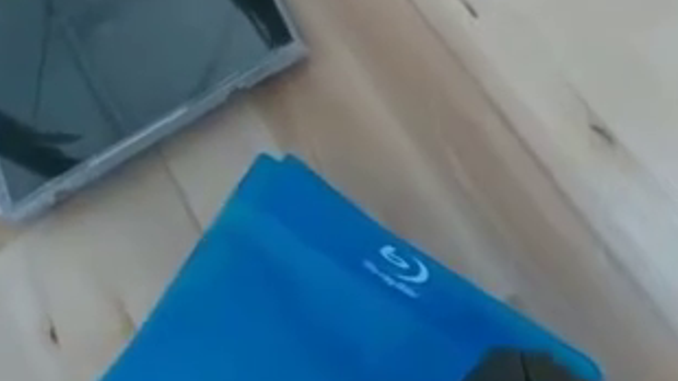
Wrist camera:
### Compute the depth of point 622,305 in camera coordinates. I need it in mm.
Approximately 225mm

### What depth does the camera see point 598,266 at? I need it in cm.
Approximately 23.3cm

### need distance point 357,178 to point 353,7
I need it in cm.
Approximately 7.5cm

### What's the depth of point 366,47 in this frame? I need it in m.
Approximately 0.296m

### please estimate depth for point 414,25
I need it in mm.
Approximately 291mm

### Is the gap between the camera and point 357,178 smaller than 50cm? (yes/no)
Yes

